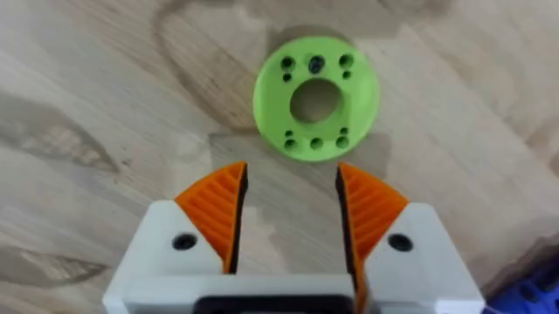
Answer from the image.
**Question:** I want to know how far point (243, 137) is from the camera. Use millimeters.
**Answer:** 253

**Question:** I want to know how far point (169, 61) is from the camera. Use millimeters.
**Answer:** 224

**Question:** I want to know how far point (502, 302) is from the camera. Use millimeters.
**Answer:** 324

